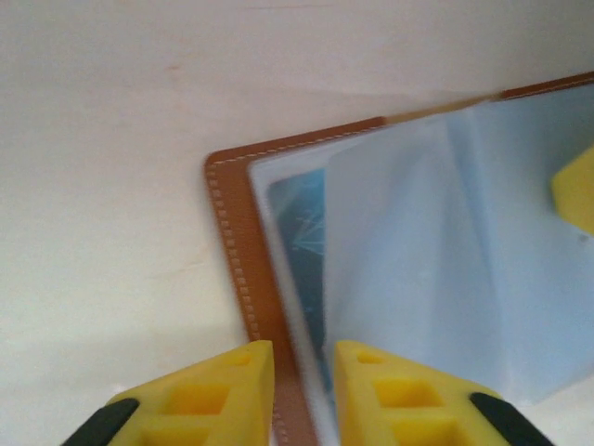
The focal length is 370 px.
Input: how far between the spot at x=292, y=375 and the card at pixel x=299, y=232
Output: 4.6 centimetres
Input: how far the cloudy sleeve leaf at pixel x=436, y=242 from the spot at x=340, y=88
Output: 5.8 centimetres
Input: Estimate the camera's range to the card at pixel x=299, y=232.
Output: 11.1 centimetres
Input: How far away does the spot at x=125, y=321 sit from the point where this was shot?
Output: 11.0 centimetres
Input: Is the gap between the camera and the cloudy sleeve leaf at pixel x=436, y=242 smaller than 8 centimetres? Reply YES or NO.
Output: NO
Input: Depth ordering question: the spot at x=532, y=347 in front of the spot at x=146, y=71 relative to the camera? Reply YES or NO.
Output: NO
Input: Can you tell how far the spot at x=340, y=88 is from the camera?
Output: 11.5 centimetres
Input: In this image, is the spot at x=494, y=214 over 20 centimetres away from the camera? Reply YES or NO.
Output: NO
